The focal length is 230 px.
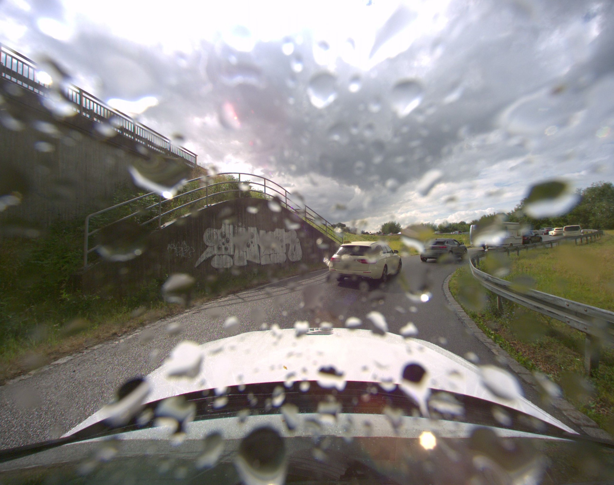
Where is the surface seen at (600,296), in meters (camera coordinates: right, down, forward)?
(7.14, 1.34, 5.66)

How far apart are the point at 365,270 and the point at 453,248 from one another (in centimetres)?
1011

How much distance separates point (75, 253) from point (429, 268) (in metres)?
13.6

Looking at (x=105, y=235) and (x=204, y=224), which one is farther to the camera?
(x=204, y=224)

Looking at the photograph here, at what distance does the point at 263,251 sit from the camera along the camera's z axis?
38.4 feet

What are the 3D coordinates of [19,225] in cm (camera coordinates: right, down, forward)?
(-924, -50, 726)

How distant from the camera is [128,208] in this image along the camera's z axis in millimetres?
7459

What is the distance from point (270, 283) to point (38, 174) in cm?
866

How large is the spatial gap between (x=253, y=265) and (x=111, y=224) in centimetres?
560

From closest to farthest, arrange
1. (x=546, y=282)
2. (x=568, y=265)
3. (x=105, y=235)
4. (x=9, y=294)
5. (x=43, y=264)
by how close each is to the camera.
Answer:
(x=9, y=294)
(x=43, y=264)
(x=105, y=235)
(x=546, y=282)
(x=568, y=265)

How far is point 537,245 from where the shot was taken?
18.2 meters

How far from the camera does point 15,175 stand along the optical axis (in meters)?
7.22

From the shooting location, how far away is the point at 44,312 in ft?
14.5

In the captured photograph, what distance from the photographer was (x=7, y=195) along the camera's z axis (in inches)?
276

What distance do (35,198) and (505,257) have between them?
22.8 m

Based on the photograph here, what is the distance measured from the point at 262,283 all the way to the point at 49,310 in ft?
16.5

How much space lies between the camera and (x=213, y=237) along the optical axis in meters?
9.05

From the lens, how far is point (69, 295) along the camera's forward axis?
14.9 ft

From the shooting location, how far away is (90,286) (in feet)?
17.6

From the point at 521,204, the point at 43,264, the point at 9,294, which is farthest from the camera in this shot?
the point at 521,204

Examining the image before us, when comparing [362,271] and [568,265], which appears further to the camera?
[568,265]

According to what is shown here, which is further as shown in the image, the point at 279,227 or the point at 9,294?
the point at 279,227

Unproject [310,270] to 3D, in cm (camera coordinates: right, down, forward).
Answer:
(-6, 142, 1149)
